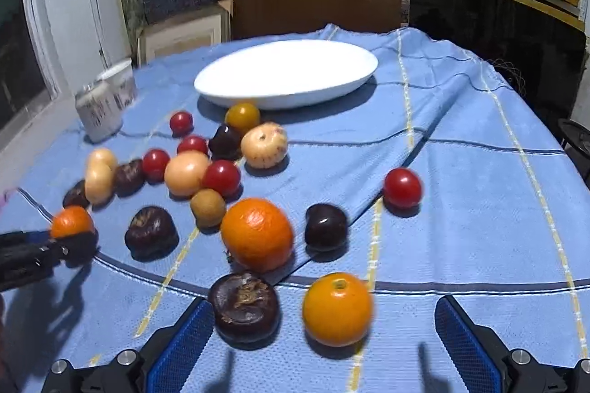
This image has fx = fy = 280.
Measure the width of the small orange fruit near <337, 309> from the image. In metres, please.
0.034 m
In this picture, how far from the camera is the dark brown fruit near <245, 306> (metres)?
0.136 m
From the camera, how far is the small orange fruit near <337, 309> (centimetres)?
12.0 cm
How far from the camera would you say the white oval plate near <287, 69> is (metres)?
0.395 m
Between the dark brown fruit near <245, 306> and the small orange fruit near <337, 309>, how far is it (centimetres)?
5.0 cm
